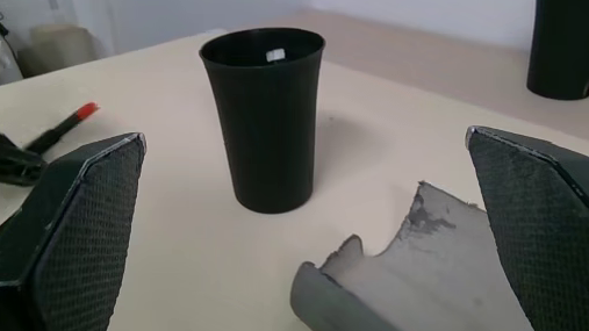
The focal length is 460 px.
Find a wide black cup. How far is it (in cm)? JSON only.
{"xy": [275, 121], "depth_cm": 28.8}
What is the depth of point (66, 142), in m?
0.44
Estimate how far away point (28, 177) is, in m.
0.37
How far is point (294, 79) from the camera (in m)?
0.28
